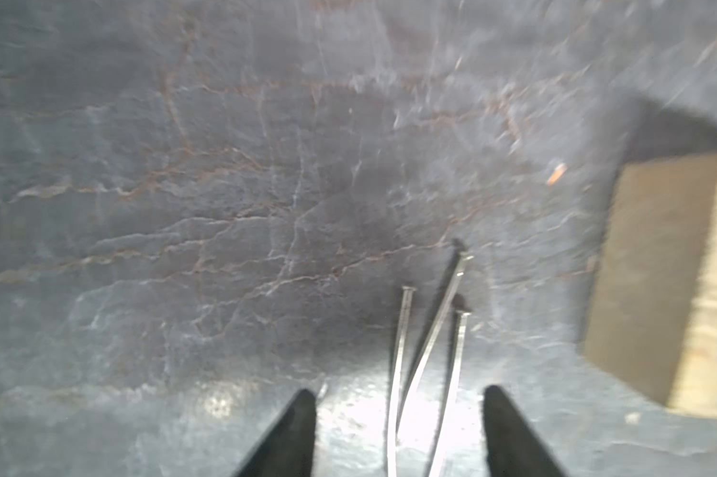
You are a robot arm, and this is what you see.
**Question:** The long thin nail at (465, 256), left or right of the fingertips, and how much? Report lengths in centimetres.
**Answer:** Right 2.6 centimetres.

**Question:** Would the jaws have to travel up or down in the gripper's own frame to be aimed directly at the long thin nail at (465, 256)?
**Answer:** Up.

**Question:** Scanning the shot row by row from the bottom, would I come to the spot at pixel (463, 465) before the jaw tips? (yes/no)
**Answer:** Yes.

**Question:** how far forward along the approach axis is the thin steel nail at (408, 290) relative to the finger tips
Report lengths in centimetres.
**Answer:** 3.5 centimetres.

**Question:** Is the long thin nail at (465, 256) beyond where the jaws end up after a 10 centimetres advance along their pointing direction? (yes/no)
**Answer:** No.

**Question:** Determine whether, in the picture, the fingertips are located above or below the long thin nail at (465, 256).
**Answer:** Below.

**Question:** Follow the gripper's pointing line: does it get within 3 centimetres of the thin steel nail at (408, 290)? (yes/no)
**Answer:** Yes.

